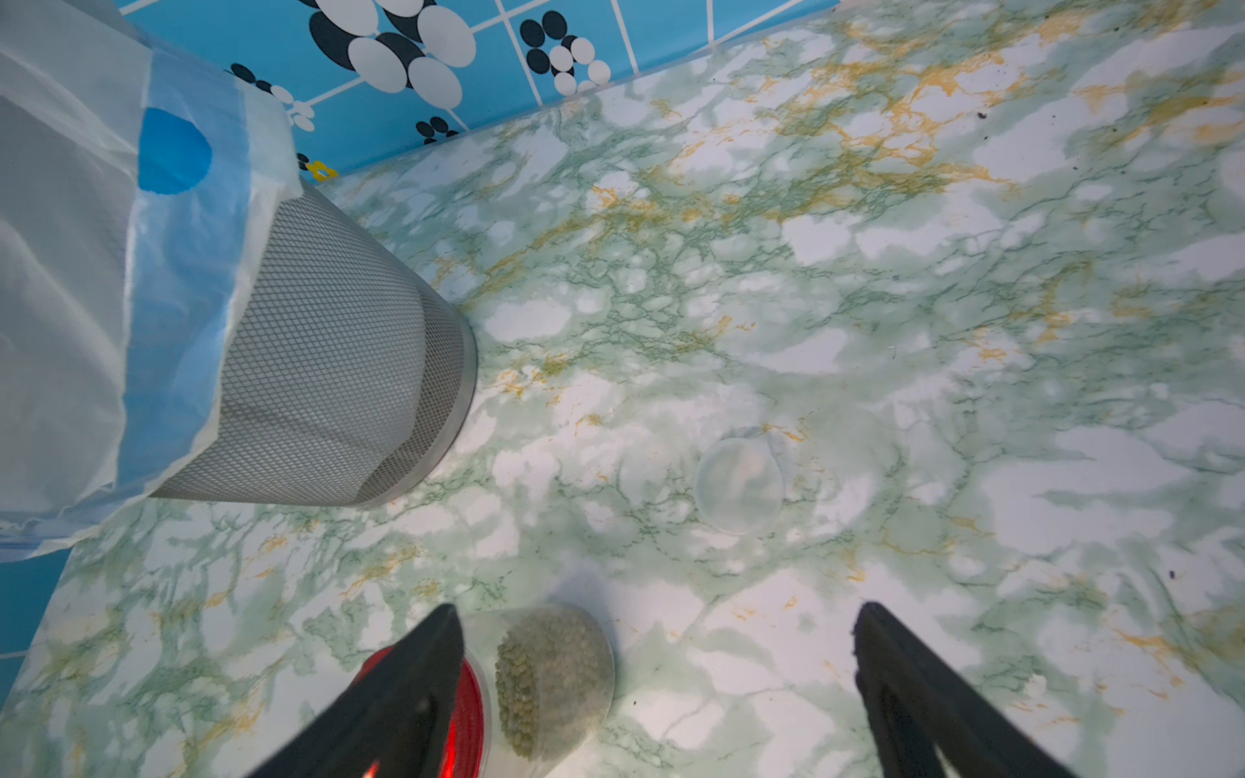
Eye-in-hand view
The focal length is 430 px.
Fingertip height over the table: 18.3 centimeters.
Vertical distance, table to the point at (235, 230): 20.7 centimeters.
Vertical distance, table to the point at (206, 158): 22.2 centimeters.
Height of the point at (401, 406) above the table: 5.5 centimeters.
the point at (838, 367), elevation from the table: 0.0 centimeters.
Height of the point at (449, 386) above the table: 2.6 centimeters.
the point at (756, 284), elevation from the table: 0.0 centimeters.
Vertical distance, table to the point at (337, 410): 9.2 centimeters.
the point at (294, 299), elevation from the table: 14.8 centimeters.
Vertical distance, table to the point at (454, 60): 4.7 centimeters.
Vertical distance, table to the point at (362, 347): 10.0 centimeters.
